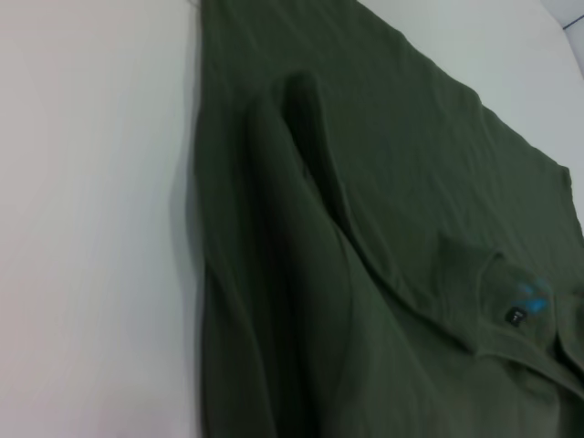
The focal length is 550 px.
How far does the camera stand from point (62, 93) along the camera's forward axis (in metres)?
0.23

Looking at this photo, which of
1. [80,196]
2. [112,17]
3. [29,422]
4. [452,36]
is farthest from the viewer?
[452,36]

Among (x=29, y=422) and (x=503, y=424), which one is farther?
(x=503, y=424)

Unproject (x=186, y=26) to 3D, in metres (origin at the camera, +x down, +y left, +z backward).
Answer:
(-0.106, 0.053, -0.302)

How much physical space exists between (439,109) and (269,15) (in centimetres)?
19.7

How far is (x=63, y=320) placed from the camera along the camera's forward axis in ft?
0.63

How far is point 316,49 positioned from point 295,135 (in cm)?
9.4

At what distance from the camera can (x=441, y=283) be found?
365 mm

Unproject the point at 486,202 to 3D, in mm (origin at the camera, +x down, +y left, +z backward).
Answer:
(-17, -170, -475)

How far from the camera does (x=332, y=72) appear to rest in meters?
0.38

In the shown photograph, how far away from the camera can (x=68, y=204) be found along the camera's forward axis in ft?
0.69

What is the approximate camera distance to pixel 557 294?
1.630 ft

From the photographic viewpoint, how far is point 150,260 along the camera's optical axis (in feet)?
0.74

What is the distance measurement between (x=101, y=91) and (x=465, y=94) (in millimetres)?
396

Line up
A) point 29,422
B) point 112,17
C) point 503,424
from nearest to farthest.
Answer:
point 29,422
point 112,17
point 503,424

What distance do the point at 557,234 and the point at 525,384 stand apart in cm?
23.1

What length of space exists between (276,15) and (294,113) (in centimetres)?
8.5

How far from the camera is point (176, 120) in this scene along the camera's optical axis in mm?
268

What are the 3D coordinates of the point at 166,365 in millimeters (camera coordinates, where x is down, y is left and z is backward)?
(54, 45, -211)

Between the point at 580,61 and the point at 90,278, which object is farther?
the point at 580,61

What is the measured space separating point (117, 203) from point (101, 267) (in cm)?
3.0

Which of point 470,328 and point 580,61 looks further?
point 580,61

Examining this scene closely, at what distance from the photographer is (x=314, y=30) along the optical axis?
0.39 meters
